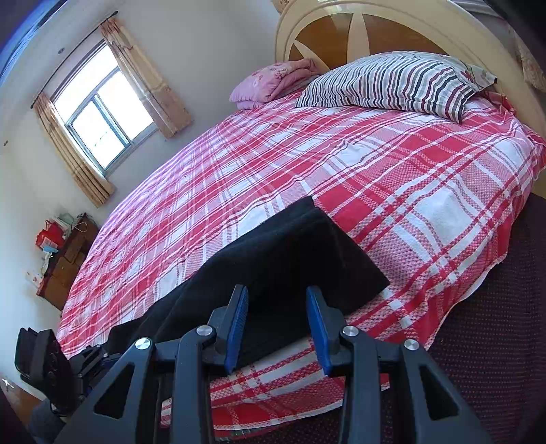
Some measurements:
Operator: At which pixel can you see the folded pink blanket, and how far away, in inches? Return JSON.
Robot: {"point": [273, 82], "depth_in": 35.1}
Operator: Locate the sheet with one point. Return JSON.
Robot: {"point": [375, 164]}
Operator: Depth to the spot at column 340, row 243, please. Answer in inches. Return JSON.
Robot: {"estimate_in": 6.0}
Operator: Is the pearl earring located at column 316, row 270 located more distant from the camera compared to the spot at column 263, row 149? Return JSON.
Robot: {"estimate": null}
